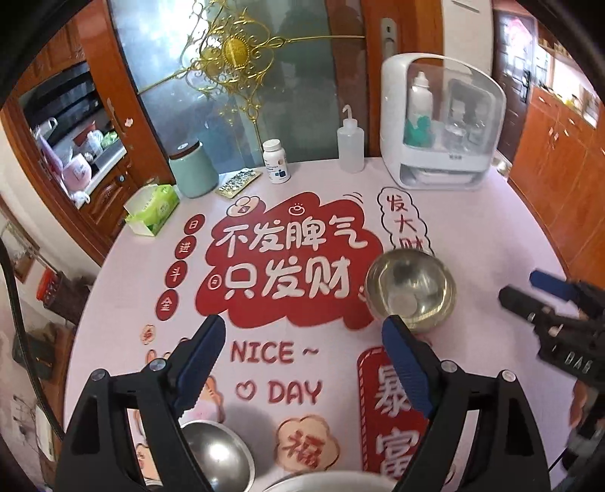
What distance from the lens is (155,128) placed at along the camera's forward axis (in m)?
0.503

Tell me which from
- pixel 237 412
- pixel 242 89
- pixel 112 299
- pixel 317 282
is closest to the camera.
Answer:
pixel 237 412

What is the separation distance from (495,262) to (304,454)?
44.2cm

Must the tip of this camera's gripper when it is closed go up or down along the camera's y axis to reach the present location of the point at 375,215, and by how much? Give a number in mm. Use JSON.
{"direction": "up", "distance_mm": 114}

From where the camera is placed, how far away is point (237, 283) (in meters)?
0.380

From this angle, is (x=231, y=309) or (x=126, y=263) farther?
(x=126, y=263)

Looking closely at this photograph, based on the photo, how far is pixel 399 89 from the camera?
0.300 m

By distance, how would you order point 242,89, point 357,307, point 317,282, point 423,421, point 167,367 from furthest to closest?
point 242,89, point 317,282, point 357,307, point 423,421, point 167,367

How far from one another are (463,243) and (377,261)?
218 mm

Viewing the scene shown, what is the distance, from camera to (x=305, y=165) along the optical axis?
56.8 centimetres

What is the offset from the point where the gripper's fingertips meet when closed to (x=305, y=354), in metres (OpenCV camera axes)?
(0.007, 0.097, 0.165)

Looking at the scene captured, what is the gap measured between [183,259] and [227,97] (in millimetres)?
415

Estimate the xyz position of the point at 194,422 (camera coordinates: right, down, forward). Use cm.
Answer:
(-12.5, 19.4, 20.0)

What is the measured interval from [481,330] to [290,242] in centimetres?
36.1

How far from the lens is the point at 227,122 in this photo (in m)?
0.526

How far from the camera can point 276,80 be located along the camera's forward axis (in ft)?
1.438

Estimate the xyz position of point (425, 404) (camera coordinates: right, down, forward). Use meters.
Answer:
(0.044, 0.052, 0.061)

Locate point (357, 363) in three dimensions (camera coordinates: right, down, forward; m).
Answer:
(0.074, 0.141, 0.277)

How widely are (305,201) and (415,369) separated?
436mm

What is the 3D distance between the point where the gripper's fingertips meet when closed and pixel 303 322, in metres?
0.202

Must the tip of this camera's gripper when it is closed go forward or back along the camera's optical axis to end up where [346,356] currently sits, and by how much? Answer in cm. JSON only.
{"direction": "forward", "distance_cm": 15.4}

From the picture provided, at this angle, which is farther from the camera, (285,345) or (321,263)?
(321,263)

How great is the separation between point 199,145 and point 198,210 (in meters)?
0.165

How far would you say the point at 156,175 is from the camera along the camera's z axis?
61.8cm

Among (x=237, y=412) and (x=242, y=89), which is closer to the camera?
(x=237, y=412)

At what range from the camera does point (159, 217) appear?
49.7 cm

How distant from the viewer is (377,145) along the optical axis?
541 mm
